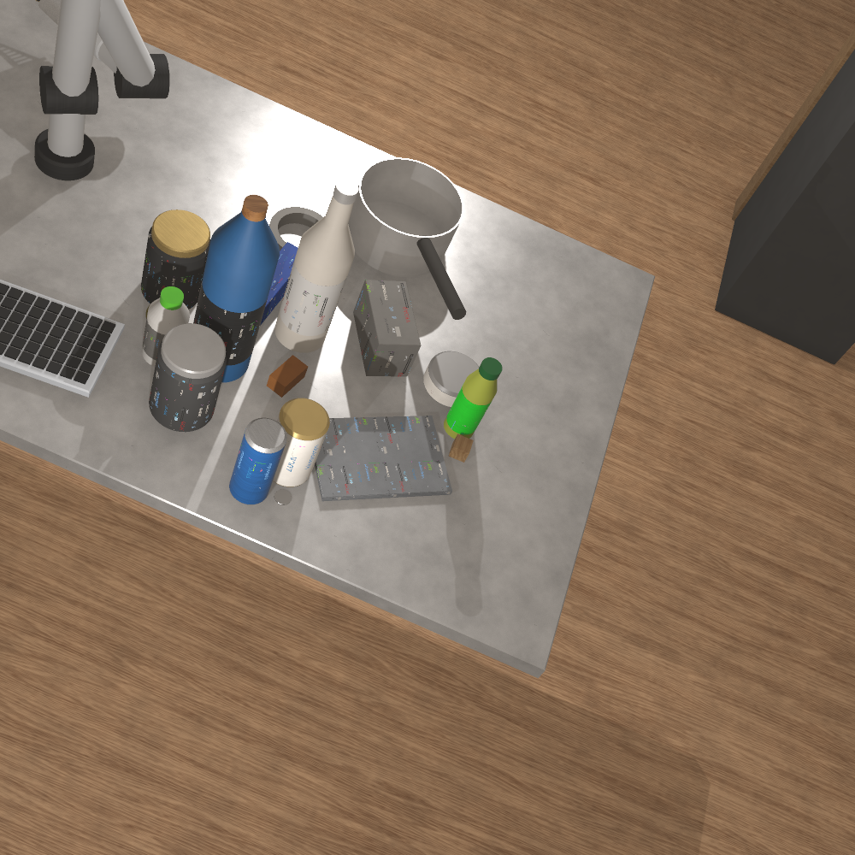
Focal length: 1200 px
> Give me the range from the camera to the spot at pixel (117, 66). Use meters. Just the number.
1.76
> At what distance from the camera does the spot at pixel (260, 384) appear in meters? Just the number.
1.69
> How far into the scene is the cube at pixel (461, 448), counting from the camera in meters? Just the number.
1.70
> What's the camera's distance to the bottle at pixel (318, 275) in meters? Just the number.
1.61
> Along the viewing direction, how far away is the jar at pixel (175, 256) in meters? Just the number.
1.62
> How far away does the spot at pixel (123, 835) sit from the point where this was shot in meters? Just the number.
1.91
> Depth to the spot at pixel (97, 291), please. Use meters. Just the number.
1.70
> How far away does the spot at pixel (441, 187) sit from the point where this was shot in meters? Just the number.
1.93
